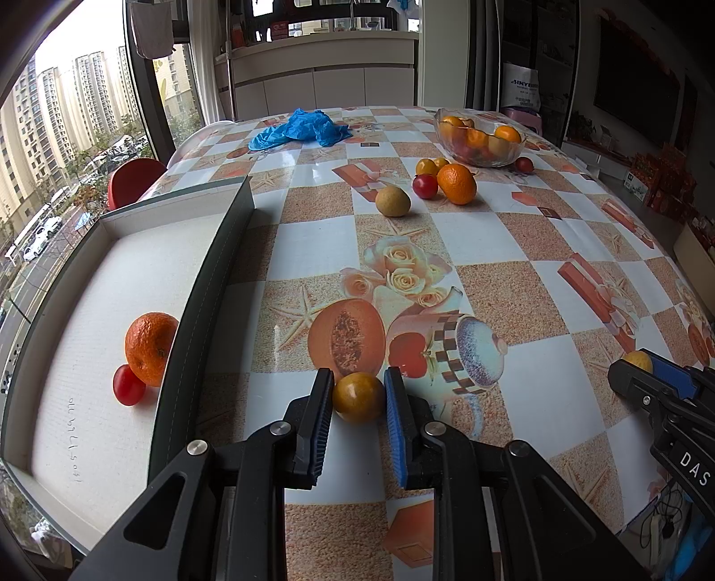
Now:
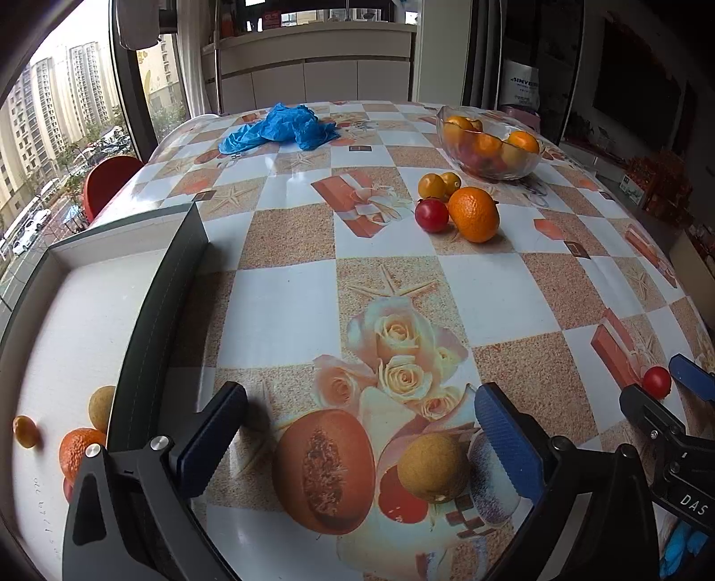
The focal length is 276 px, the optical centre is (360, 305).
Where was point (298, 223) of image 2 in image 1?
[324, 195]
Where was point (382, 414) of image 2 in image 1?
[389, 301]
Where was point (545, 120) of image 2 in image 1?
[547, 121]
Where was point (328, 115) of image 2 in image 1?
[341, 119]
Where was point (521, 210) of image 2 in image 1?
[501, 185]
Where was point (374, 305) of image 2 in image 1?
[383, 240]
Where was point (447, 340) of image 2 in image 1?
[436, 261]
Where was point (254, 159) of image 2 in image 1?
[282, 153]
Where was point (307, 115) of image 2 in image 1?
[324, 118]
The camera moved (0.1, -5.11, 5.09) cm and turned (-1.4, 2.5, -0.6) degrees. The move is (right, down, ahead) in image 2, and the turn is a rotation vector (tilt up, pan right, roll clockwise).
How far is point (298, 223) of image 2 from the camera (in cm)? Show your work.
In image 1: (324, 195)
Lens distortion: too large to triangulate
Depth by eye ≈ 18.7 cm
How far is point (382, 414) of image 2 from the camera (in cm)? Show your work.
In image 1: (389, 301)
Lens distortion: too large to triangulate
Depth by eye ≈ 10.8 cm
